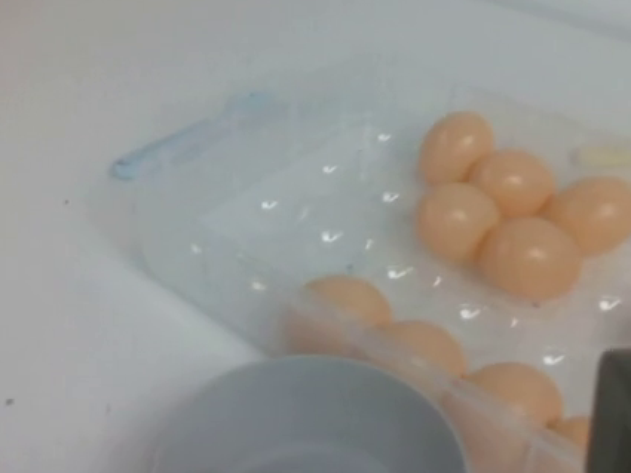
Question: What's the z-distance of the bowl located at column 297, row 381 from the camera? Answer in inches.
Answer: About 15.5 in from the camera.

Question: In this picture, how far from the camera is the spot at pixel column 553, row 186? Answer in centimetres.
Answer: Approximately 49.8 cm.

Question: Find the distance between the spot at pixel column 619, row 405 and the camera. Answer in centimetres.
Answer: 10.5 cm or so.

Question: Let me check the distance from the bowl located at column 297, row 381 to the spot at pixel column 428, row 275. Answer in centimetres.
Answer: Close to 12.6 cm.

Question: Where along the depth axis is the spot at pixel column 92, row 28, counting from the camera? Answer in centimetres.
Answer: Somewhere near 75.7 cm.

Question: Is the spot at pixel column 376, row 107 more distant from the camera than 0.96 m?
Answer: No.

